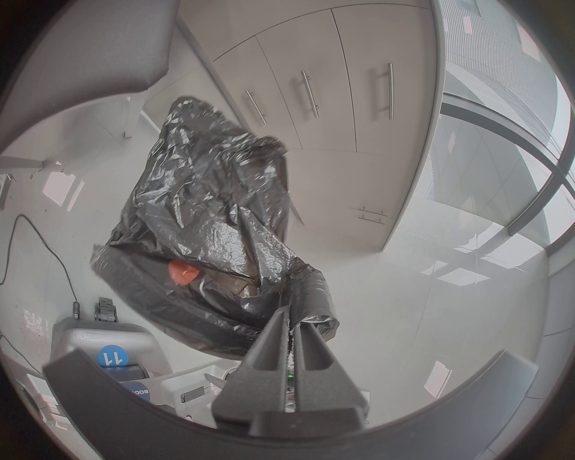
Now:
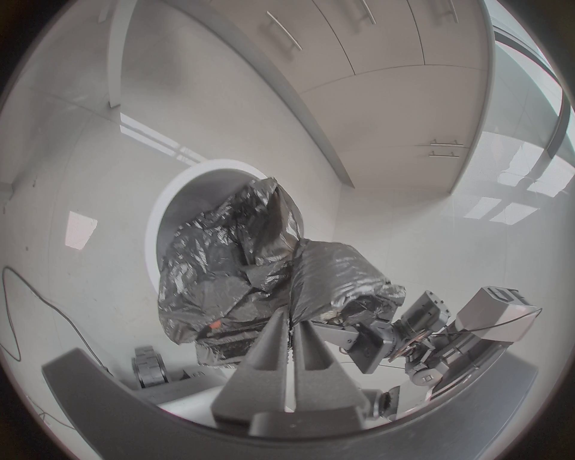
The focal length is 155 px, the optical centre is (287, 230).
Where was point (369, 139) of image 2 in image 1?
[312, 194]
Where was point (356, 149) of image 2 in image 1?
[303, 198]
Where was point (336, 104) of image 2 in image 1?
[288, 164]
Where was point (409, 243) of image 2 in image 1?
[333, 282]
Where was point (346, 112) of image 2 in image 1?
[295, 171]
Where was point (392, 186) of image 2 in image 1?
[333, 233]
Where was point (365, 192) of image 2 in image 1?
[311, 232]
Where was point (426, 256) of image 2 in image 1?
[344, 296]
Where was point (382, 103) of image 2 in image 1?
[321, 172]
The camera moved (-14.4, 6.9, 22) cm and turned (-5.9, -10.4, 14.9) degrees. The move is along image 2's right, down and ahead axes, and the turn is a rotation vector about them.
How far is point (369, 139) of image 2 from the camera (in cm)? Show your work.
Match in image 1: (312, 194)
Lens distortion: too large to triangulate
Depth ≈ 59.8 cm
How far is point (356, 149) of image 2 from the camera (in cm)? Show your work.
Match in image 1: (303, 198)
Lens distortion: too large to triangulate
Depth ≈ 69.5 cm
